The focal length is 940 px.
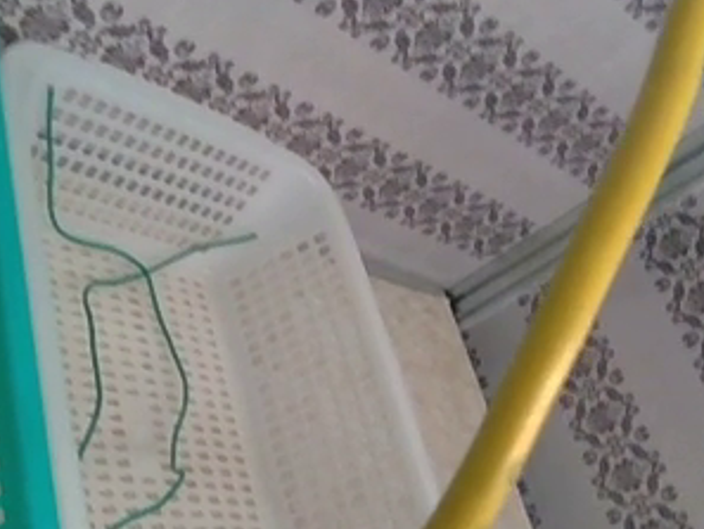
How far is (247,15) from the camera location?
614 mm

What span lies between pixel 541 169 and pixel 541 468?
0.970ft

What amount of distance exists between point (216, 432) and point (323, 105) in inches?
10.52

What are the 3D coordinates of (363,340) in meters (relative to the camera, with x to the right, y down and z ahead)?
(0.007, 0.049, 0.596)

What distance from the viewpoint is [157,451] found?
0.53 meters

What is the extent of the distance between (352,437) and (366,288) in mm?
100

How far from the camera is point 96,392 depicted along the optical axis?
0.52 metres

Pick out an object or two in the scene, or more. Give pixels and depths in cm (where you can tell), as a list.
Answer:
- yellow cable [570,297]
- white basket [309,368]: 60.6 cm
- green cable [98,383]

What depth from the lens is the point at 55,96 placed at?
50.5 cm

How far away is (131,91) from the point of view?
0.53 metres

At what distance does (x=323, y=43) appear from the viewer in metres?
0.66

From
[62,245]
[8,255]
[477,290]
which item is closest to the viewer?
[8,255]

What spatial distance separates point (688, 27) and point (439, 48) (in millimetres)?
649

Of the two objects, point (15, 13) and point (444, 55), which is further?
point (444, 55)

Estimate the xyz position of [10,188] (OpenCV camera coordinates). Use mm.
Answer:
(-155, -34, 414)

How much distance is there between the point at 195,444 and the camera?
561mm

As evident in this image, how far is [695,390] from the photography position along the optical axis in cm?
86.4

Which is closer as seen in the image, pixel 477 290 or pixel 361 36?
pixel 361 36
